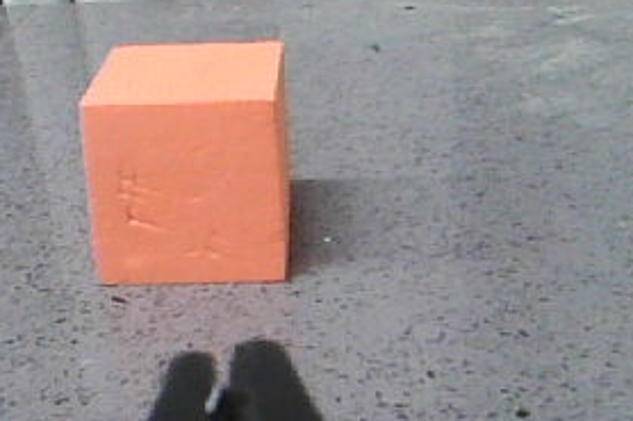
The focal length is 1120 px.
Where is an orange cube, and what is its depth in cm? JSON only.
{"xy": [187, 153], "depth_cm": 33.6}
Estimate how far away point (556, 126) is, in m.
0.451
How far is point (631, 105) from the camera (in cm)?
46.7
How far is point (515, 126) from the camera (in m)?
0.454
